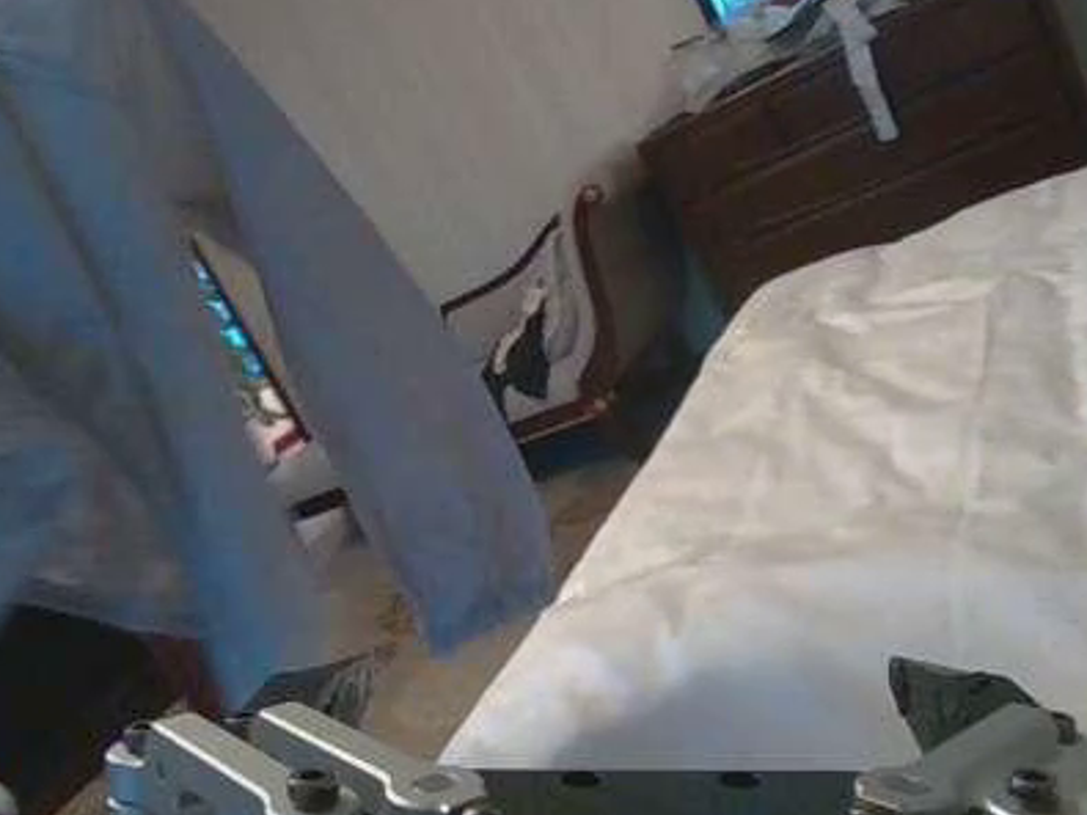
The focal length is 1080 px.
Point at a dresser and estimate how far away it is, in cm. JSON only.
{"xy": [780, 180], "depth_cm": 313.4}
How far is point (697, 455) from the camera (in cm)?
119.1
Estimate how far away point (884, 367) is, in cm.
116.3
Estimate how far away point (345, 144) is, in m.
4.133
